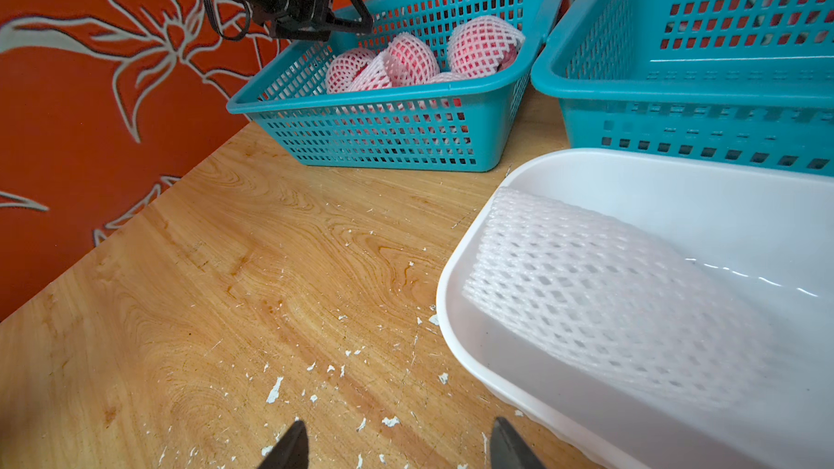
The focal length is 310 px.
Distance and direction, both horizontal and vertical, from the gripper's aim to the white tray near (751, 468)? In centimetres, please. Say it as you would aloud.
Sixteen centimetres to the right, six centimetres down.
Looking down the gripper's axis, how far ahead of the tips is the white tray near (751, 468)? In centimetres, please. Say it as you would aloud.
Three centimetres.
